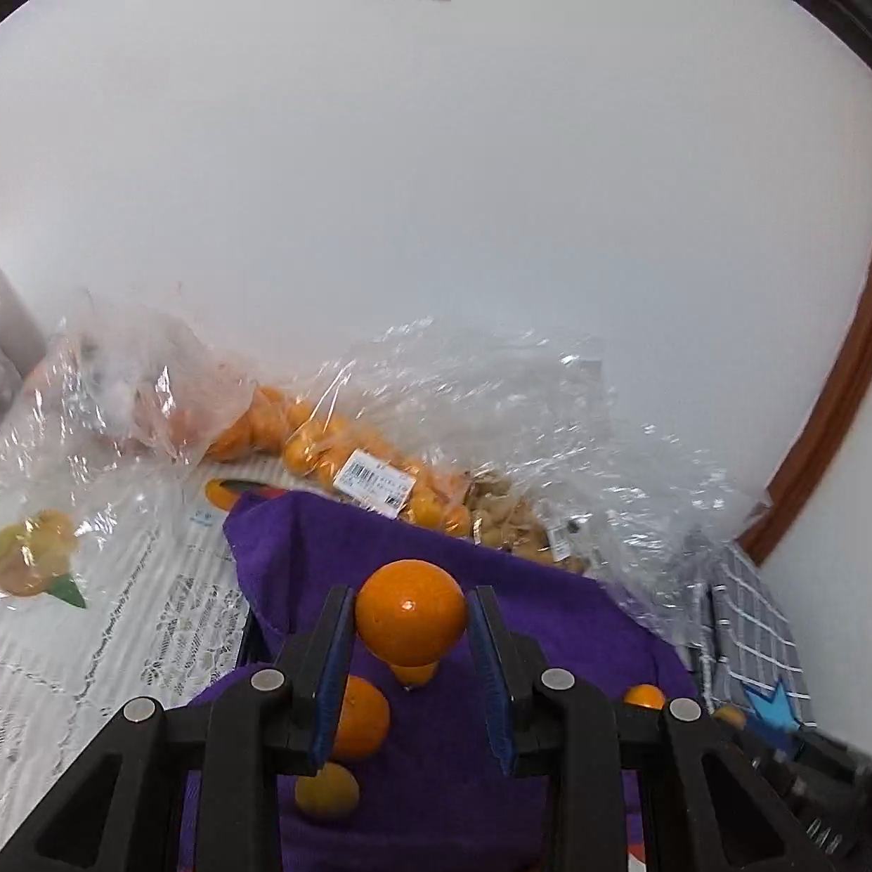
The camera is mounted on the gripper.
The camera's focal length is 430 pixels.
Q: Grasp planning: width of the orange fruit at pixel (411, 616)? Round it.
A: Around 3 cm
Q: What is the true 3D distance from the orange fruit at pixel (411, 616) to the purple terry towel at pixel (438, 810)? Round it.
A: Around 14 cm
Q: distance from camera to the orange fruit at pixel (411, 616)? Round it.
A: Around 11 cm
